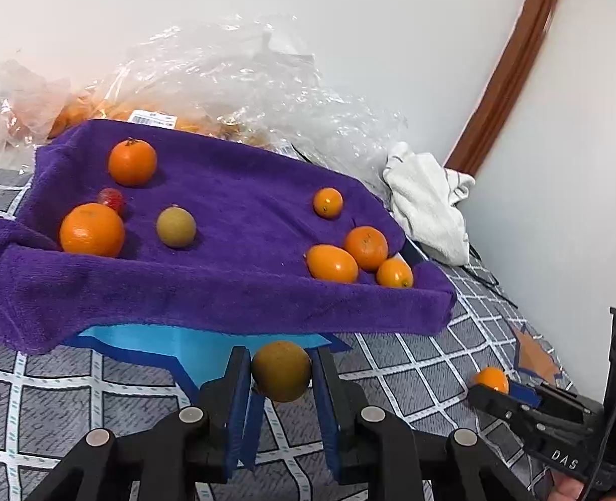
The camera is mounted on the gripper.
How far from the camera would you say the surface at <132, 269> is? -> about 12.3 centimetres
Estimate the distance between the camera and the surface at <473, 263>. -> about 49.6 centimetres
More than 10 centimetres between the camera and the surface at <151, 128>? -> yes
dist the surface at <151, 128> to the surface at <486, 346>? -> about 40.4 centimetres
Taking 10 centimetres as the threshold, is the surface at <456, 400> beyond it from the camera? -> yes
Is the gap between the camera and the surface at <334, 78> smaller than 30 centimetres? -> no
